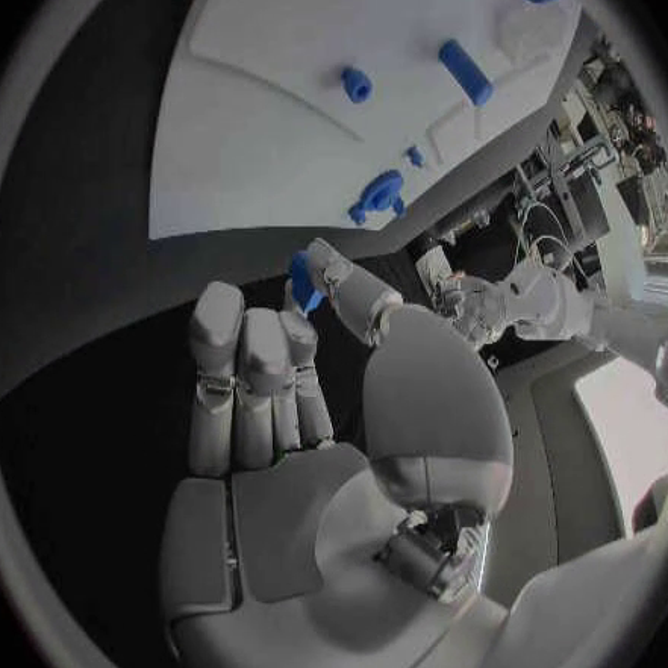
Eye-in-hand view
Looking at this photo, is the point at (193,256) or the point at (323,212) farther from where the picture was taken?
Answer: The point at (323,212)
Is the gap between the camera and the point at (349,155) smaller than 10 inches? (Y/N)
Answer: Y
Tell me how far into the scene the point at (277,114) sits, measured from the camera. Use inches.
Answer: 3.5 inches
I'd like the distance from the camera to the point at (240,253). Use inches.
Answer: 8.4 inches
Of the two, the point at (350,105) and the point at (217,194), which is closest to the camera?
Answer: The point at (350,105)
